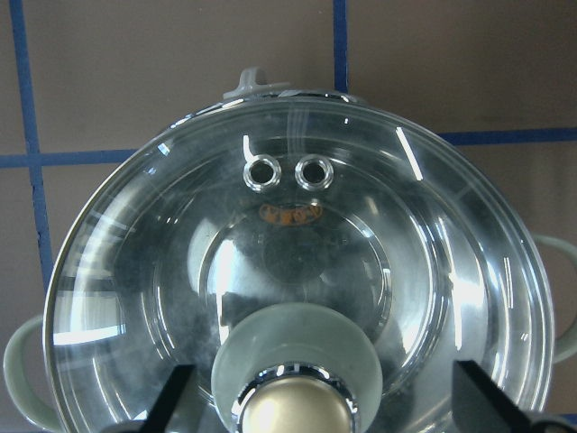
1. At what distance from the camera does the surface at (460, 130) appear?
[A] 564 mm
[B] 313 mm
B
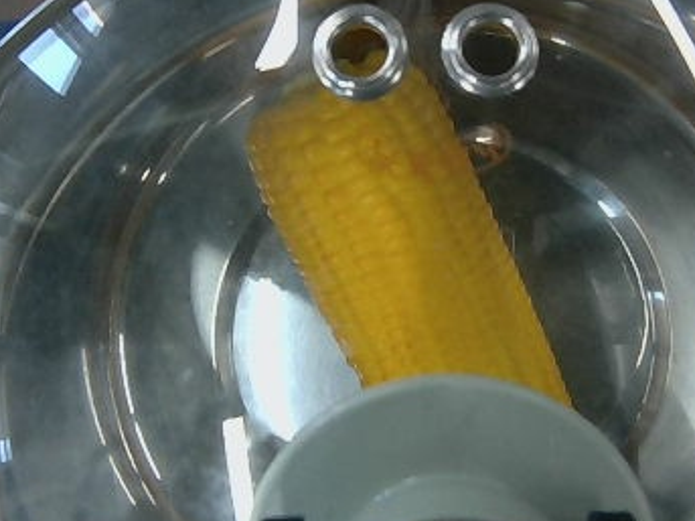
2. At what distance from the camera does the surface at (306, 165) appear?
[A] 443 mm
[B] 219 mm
B
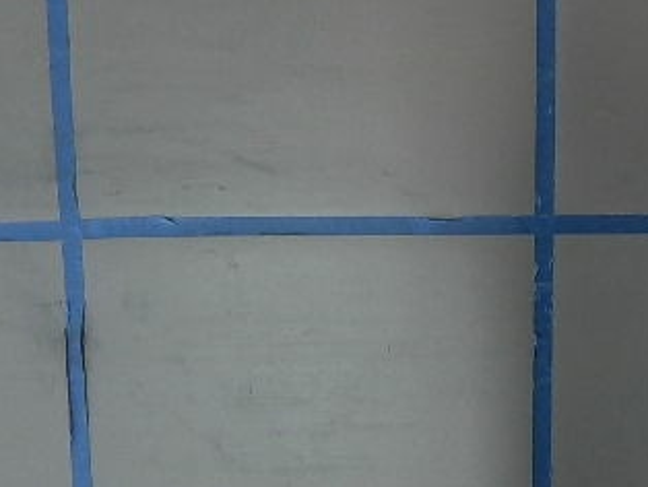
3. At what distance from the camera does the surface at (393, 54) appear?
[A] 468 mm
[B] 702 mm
A
